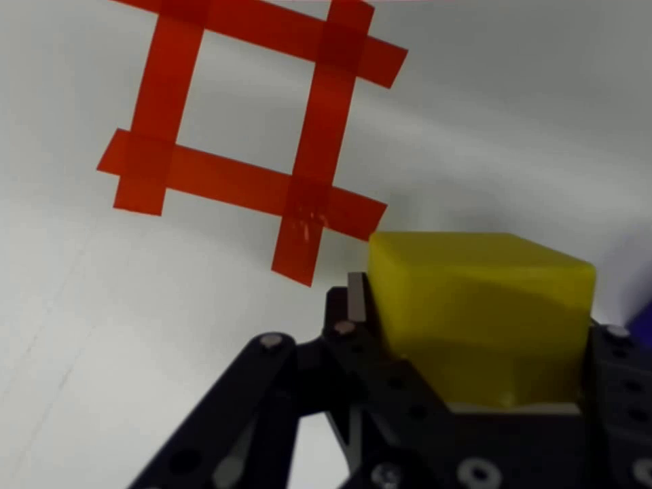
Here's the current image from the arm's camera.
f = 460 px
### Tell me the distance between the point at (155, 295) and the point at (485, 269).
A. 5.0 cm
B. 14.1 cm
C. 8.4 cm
B.

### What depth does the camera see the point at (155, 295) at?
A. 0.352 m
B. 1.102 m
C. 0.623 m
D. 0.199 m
D.

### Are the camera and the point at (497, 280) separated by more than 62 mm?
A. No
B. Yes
B.

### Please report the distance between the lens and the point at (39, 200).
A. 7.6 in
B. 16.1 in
A.

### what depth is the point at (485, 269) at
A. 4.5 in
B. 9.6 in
A.

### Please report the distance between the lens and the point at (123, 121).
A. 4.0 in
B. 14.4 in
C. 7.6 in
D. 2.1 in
C.

